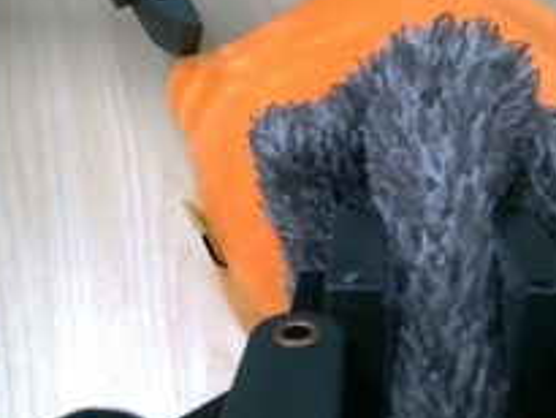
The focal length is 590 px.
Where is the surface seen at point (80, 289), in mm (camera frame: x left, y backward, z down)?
(68, -219, 28)

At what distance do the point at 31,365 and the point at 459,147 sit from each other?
0.170 metres

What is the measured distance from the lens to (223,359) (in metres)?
0.196

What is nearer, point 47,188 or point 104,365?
point 104,365

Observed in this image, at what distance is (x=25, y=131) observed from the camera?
27.2 cm

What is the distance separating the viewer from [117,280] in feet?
0.720

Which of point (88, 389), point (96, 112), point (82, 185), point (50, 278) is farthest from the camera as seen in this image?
point (96, 112)

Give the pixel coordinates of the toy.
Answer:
[337, 47]

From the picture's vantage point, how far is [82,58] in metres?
0.302

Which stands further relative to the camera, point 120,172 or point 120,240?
point 120,172

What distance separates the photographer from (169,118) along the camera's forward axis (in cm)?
27.0

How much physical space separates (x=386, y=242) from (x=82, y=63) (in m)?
0.254

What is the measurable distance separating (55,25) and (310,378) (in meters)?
0.305

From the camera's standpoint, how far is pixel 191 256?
223 millimetres

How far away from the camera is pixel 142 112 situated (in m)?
0.273

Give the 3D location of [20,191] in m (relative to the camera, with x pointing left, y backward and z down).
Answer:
(0.100, -0.251, -0.007)

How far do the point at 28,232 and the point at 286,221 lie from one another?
0.167 meters

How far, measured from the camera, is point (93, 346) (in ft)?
0.672
